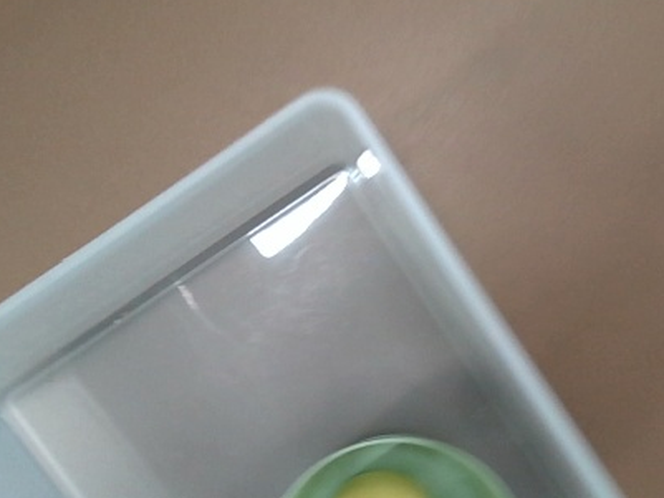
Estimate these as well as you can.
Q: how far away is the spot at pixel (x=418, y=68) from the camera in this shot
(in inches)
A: around 12.8 inches
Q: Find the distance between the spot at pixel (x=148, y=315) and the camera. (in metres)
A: around 0.340 metres
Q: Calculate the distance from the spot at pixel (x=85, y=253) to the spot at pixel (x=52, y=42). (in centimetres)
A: around 14.1 centimetres
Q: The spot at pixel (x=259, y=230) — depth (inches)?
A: around 13.1 inches
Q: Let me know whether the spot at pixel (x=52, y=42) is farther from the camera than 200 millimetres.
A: yep
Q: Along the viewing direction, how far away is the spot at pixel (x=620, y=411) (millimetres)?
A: around 320 millimetres
